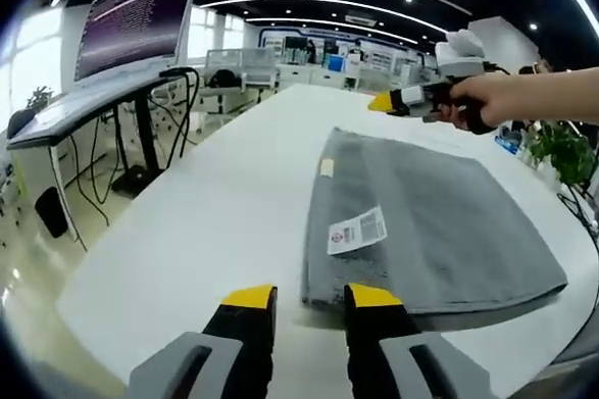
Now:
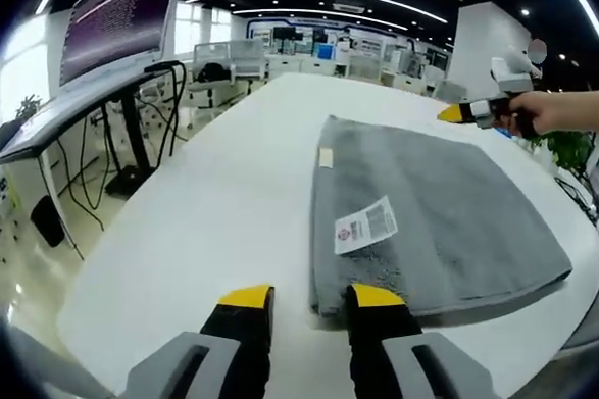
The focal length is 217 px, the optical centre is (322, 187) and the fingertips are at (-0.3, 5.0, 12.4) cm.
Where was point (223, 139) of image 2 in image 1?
[231, 145]
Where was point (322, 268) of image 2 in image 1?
[316, 269]
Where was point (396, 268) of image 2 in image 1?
[384, 271]
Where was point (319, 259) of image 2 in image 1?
[313, 260]
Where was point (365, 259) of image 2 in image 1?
[355, 261]
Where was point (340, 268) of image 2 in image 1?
[332, 268]
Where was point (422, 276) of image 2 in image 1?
[410, 279]
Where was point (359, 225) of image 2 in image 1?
[352, 230]
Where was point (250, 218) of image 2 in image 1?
[251, 220]
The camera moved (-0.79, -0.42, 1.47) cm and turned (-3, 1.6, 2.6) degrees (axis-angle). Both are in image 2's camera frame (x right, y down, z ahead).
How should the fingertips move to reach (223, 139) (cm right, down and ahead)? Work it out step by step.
Match in image 1: (231, 145)
Lens distortion: small
Without the rotation = (231, 145) rotated by (3, -1.6, -2.6) degrees = (221, 137)
Parallax in x = 221 - 223 = -2 px, too small to triangulate
Depth ≈ 28.2 cm
Right of the camera ≈ -14.0 cm
Down from the camera ≈ -6.9 cm
From the fingertips = (right, down, depth) - fingertips = (-14.0, -6.9, 28.2) - (-0.3, 5.0, 12.4) = (-13.7, -11.9, 15.8) cm
Would the fingertips close on that exact spot? no
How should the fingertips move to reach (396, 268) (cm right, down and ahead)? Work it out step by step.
Match in image 1: (384, 271)
Lens distortion: too large to triangulate
Depth ≈ 13.7 cm
Right of the camera ≈ 5.2 cm
Down from the camera ≈ 5.7 cm
From the fingertips = (right, down, depth) - fingertips = (5.2, 5.7, 13.7) - (-0.3, 5.0, 12.4) = (5.5, 0.7, 1.3) cm
Would the fingertips close on that exact spot? no
